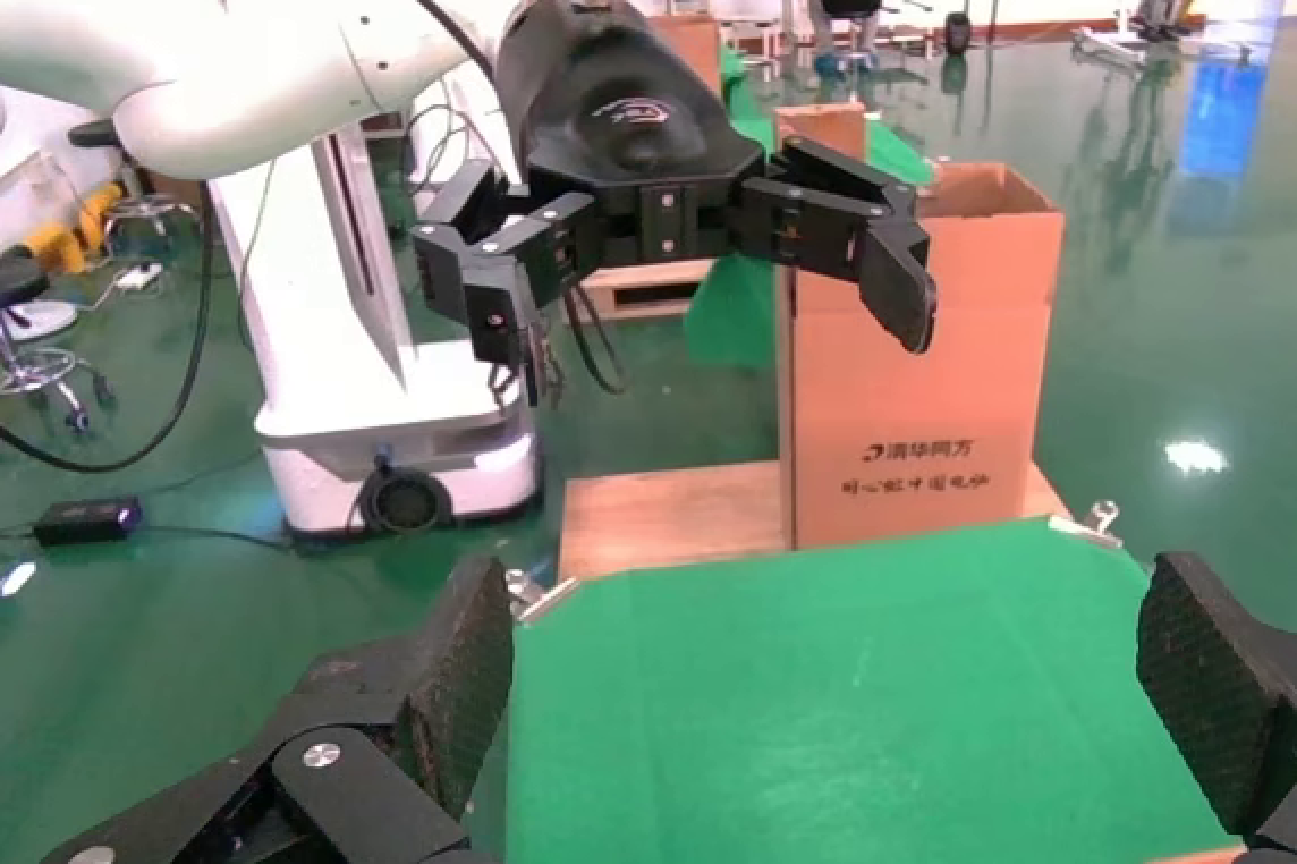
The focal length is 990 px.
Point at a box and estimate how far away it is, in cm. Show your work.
Pixel: (905, 425)
Opposite edges: (778, 359), (1045, 349)
Size in pixels = sqrt((1045 - 778)^2 + (359 - 349)^2) = 267 px
Real size ≈ 42.3 cm
Distance = focal length * real size / size in pixels = 990 * 42.3 / 267 = 156.8 cm
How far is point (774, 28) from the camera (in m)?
4.726
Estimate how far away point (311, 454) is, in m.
2.125
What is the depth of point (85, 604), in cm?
207.4
